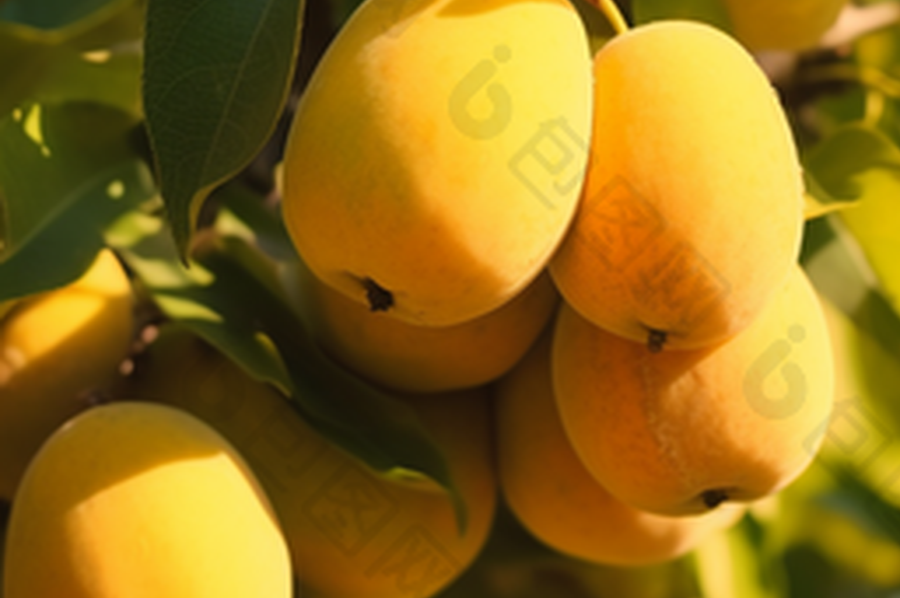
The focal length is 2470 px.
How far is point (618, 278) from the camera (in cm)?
43.3
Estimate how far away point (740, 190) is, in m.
0.429
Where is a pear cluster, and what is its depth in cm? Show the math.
Location: (565, 246)
Edge pixels: (362, 8), (768, 491)
Apparent size = sqrt((768 - 362)^2 + (491 - 8)^2) = 631 px
Actual size ≈ 11.1 cm
Distance from the camera = focal length * actual size / apparent size = 2470 * 11.1 / 631 = 43.5 cm
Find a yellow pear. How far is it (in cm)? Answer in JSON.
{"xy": [442, 141], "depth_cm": 41.6}
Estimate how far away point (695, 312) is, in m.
0.431
